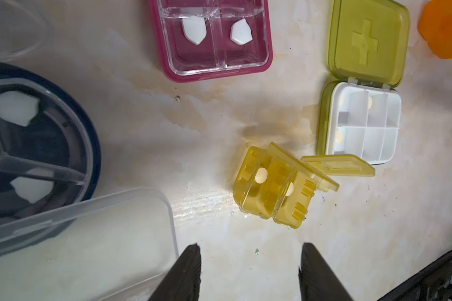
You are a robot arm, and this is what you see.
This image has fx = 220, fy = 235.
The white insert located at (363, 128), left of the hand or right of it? Relative to the gripper, the white insert located at (363, 128) is on the right.
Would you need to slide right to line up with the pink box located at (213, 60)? no
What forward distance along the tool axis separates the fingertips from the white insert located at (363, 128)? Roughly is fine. Along the gripper's pointing direction, the white insert located at (363, 128) lies ahead of the fingertips by 4 inches.
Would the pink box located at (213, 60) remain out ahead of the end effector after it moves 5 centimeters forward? yes
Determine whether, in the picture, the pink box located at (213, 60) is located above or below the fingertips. In the picture, the pink box located at (213, 60) is above the fingertips.
